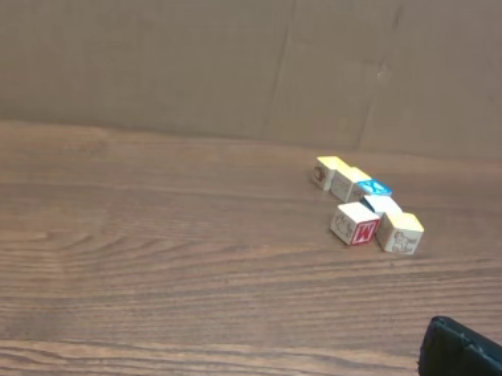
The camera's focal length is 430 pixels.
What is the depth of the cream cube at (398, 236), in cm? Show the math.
Actual size ~ 3.9 cm
Endpoints: (396, 252), (403, 212)
Size in the image = sqrt((403 - 396)**2 + (252 - 212)**2) = 41 px
Distance from the camera = focal length * actual size / size in the image = 430 * 3.9 / 41 = 40.9 cm
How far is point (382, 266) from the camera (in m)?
0.403
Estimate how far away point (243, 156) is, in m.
0.580
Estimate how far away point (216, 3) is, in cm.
54.2
